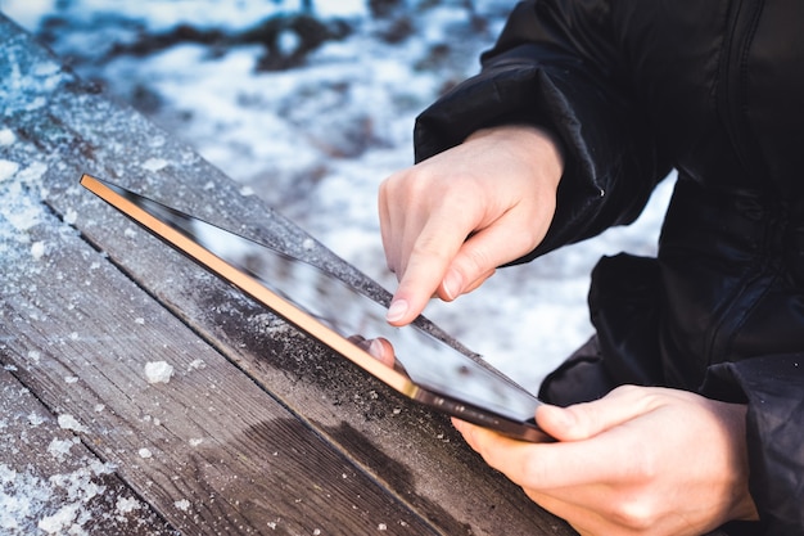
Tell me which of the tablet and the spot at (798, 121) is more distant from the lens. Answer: the spot at (798, 121)
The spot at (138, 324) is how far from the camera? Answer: 75.7 centimeters
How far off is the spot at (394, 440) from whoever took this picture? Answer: 69.3 centimeters
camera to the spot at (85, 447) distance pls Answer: 67.4 centimeters
